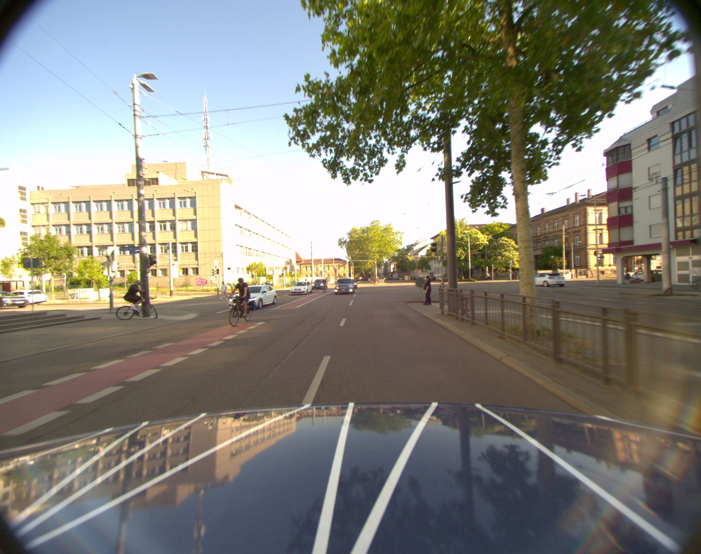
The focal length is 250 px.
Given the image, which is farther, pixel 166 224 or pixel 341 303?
pixel 166 224

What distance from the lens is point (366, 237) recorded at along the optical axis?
70.4 metres

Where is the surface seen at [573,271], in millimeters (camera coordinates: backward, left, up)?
(-49653, -44688, 1643)

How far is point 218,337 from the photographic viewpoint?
7.77m

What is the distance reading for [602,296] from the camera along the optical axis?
18.0 metres

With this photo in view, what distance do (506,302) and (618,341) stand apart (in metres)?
15.0

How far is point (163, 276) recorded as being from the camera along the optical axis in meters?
50.7

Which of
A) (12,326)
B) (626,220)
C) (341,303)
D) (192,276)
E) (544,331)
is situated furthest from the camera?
(192,276)

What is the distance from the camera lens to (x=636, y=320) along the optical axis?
29.9ft

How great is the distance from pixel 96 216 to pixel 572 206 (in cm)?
10833

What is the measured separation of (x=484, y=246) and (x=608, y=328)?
51582 millimetres

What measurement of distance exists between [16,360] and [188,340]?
3715 mm

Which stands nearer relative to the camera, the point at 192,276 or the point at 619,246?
the point at 619,246

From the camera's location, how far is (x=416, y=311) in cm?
1259

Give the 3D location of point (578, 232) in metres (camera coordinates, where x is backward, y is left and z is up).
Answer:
(-52.36, -48.19, 10.03)

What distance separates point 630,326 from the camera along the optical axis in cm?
816

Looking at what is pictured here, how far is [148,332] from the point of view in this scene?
31.2ft

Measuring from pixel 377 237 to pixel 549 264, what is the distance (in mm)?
39135

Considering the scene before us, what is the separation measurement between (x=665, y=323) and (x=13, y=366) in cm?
1899

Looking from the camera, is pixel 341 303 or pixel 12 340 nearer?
pixel 12 340

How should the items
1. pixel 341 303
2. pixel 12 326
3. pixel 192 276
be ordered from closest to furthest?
pixel 12 326, pixel 341 303, pixel 192 276

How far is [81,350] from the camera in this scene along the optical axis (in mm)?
7167

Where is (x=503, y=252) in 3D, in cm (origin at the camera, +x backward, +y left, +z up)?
(-5304, -3276, 584)
